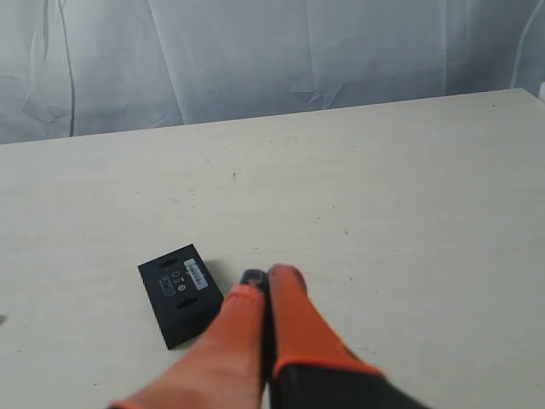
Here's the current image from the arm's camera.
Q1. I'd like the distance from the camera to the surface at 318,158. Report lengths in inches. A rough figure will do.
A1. approx. 21 inches

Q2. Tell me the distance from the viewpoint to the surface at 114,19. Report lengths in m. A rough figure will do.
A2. approx. 0.67 metres

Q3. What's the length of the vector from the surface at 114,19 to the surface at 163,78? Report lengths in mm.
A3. approx. 116 millimetres

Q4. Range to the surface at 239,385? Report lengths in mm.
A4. approx. 64 millimetres

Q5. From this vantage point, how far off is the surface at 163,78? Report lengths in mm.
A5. approx. 725 millimetres

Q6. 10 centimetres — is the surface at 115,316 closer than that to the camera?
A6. no

